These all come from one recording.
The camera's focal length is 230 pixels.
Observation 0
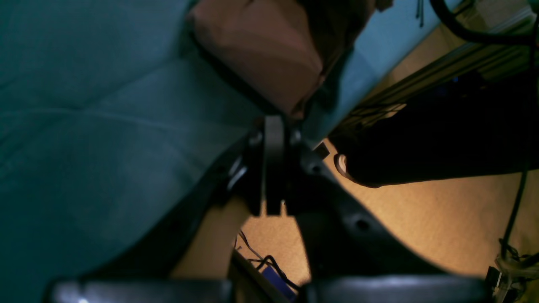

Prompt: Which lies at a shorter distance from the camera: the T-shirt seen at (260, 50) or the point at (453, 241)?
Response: T-shirt seen at (260, 50)

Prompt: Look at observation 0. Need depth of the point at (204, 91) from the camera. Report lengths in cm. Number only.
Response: 23.4

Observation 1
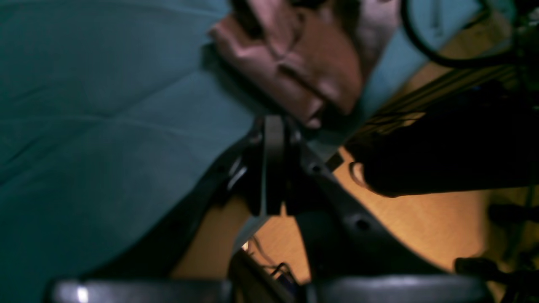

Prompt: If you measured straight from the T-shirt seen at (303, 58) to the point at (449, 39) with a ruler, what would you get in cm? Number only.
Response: 30.6

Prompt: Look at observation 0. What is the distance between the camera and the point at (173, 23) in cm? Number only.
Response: 23.5

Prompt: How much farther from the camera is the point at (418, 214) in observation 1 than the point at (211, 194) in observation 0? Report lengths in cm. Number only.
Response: 114.1

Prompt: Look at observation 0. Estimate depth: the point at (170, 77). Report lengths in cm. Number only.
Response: 22.5

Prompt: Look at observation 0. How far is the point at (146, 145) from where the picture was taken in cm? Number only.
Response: 20.8

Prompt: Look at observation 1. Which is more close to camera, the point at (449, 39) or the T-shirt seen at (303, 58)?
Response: T-shirt seen at (303, 58)

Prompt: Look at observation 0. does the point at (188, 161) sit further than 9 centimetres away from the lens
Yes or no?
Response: Yes.

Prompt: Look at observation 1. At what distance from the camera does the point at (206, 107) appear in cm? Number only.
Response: 23.6

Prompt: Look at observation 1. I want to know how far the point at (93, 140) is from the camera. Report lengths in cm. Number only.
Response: 20.3

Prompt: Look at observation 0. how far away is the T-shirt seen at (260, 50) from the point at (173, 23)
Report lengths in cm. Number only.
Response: 9.6

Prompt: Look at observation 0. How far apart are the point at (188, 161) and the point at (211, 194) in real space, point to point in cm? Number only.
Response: 15.6

